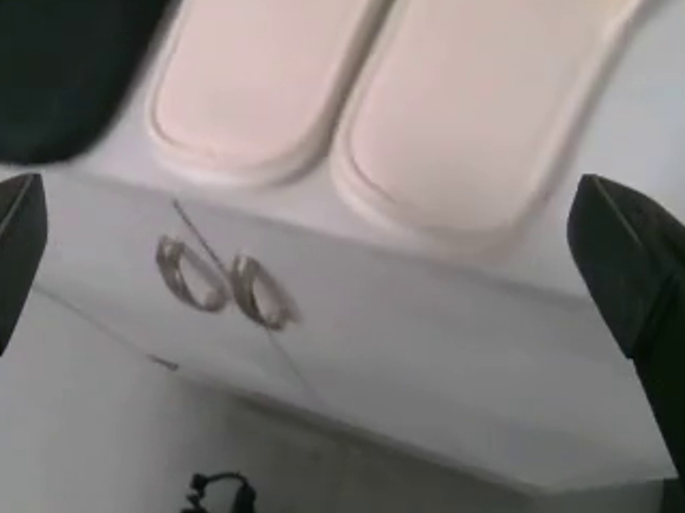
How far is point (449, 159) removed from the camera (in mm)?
290

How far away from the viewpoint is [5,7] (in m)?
0.337

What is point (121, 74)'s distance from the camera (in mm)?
319

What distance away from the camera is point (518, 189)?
286 mm

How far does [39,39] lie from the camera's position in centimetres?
32.8

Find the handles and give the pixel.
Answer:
(245, 290)

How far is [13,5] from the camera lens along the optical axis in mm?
336

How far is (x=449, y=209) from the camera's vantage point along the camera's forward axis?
0.284 metres
